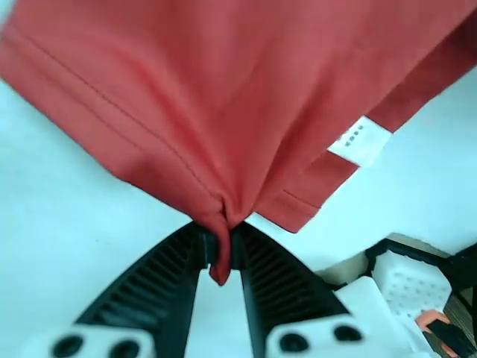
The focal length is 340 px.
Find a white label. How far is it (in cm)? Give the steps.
Position in the image: (360, 141)
Edges: (347, 160), (373, 122)
Size in pixels = √((373 - 347)² + (160 - 122)²) = 46 px
Real size ≈ 2.3 cm
Depth = focal length · real size / size in pixels = 340 · 2.3 / 46 = 17.0 cm
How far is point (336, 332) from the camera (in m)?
0.077
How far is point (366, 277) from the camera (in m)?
0.221
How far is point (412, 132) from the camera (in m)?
0.180
